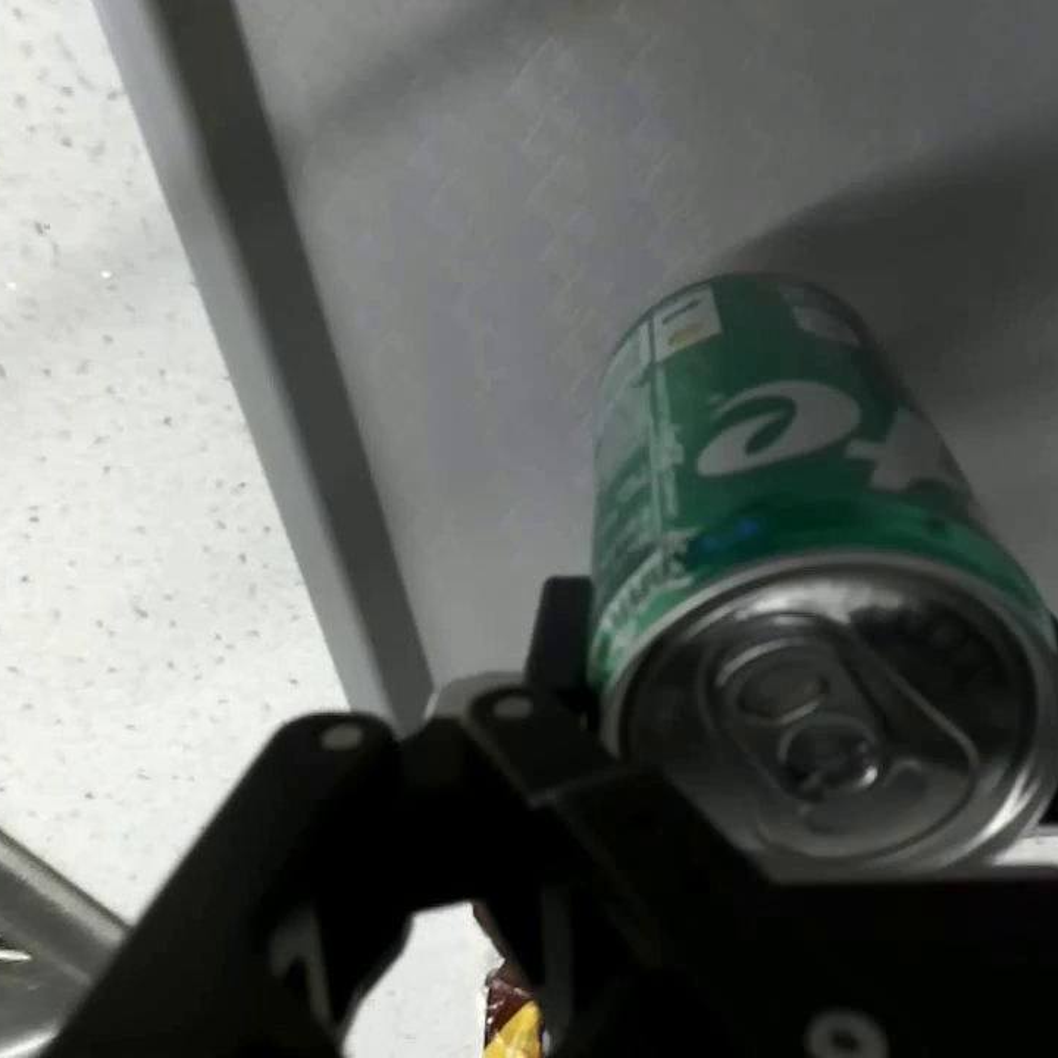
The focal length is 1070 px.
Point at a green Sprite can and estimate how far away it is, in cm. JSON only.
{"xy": [826, 673], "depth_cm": 13.0}
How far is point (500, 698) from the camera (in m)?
0.125
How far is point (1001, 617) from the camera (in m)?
0.123
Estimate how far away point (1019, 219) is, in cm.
23.0
